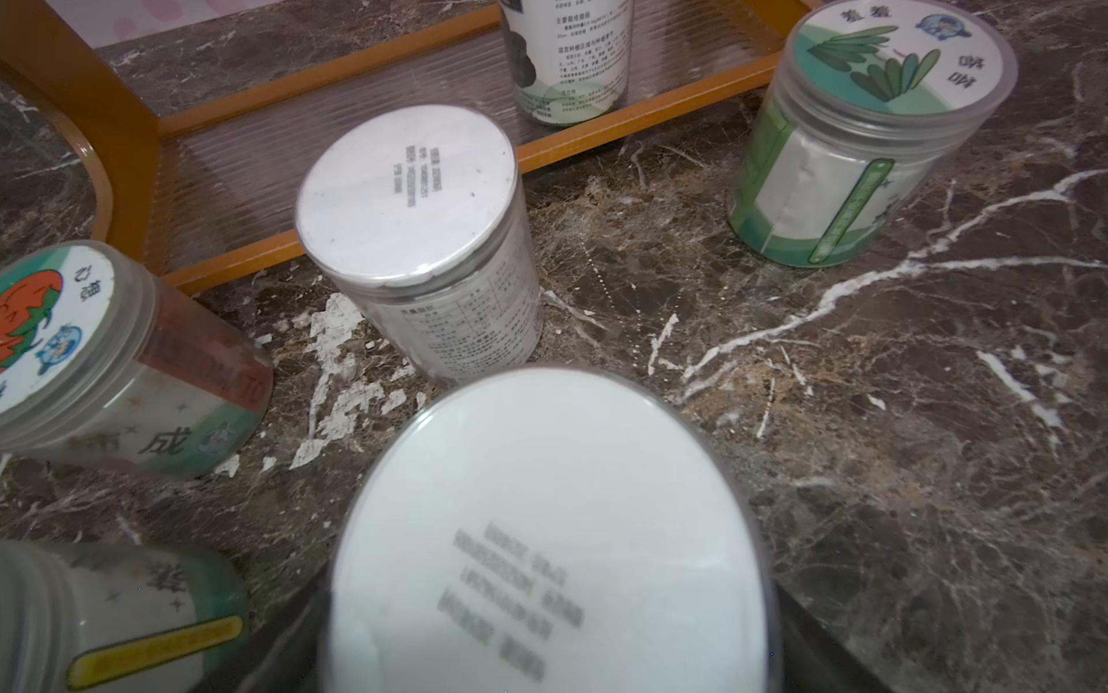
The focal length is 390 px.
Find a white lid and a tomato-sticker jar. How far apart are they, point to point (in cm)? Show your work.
White lid: pixel (405, 193), depth ~ 13.8 cm
Tomato-sticker jar: pixel (136, 386), depth ~ 15.5 cm
Difference across the image ~ 13.2 cm
Depth difference = 15.5 - 13.8 = 1.7 cm
Total distance = sqrt(difference across the image**2 + depth difference**2) = sqrt(13.2**2 + 1.7**2) = 13.3 cm
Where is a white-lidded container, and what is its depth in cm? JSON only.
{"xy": [413, 227], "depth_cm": 13.0}
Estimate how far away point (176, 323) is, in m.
0.17
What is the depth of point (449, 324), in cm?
15.0
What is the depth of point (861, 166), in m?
0.16
